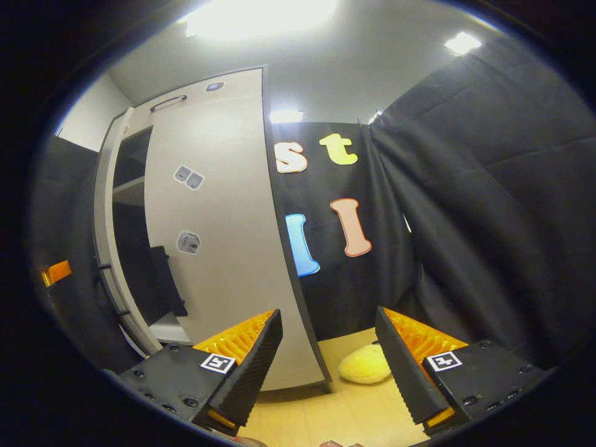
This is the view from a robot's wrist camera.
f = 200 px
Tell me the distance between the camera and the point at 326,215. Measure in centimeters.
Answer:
Approx. 89.4 centimeters
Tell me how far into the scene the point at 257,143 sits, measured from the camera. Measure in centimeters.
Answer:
Approx. 33.6 centimeters
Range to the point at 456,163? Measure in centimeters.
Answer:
Approx. 56.1 centimeters
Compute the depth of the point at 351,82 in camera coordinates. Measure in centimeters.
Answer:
Approx. 96.4 centimeters
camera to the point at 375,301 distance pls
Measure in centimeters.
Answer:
Approx. 85.0 centimeters
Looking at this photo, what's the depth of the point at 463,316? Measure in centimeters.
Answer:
Approx. 54.1 centimeters
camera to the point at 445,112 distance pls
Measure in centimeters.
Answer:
Approx. 52.9 centimeters
